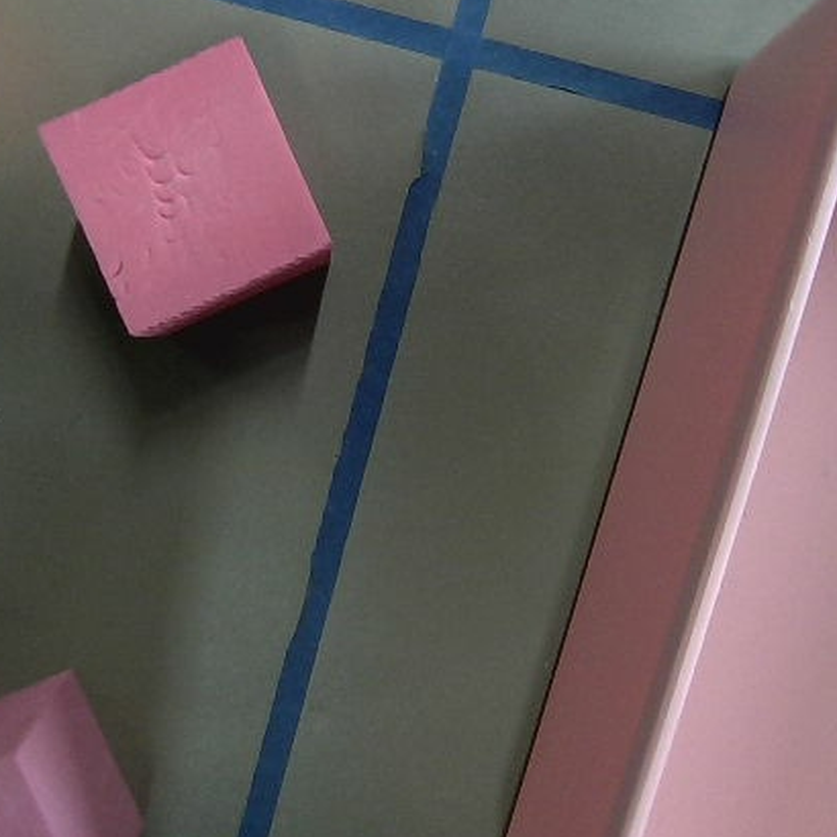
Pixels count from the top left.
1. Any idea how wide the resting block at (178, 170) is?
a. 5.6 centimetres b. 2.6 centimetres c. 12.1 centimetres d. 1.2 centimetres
a
